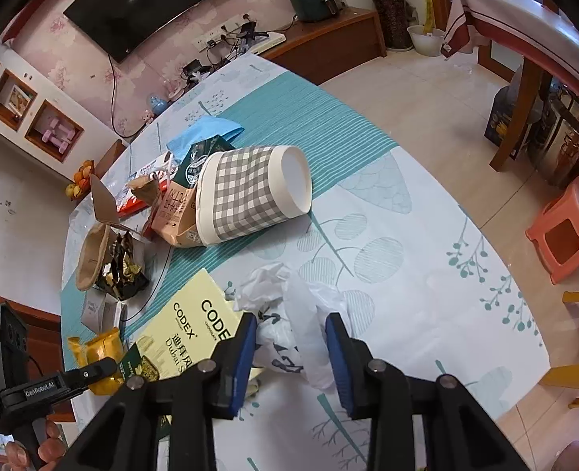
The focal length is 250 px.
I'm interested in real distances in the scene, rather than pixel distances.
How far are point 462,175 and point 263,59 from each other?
2.776 feet

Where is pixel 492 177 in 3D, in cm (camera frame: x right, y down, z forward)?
(82.3, -25.9, 71.7)

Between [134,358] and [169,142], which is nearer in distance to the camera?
[134,358]

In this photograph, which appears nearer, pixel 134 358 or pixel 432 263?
pixel 432 263

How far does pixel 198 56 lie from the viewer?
1.121 m

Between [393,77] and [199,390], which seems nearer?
[199,390]

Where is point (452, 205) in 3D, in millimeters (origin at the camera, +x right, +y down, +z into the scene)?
(118, -24, 148)

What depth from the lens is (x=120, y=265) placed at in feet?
0.659

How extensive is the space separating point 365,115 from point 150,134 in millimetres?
998

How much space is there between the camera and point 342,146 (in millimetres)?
206

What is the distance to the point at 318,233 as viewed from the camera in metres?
0.181

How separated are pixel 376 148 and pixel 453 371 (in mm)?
182

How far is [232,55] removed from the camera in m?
1.079

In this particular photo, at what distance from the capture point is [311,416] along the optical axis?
0.130m

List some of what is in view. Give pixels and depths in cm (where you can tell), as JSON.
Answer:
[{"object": "tipped checked paper cup", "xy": [250, 193], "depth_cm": 16.7}, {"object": "crumpled white plastic bag", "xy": [290, 300], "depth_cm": 10.9}, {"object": "orange stool", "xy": [568, 227]}]

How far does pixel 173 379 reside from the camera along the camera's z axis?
0.069 metres

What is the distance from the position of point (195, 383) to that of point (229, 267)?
141 mm

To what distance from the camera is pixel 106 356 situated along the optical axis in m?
0.180
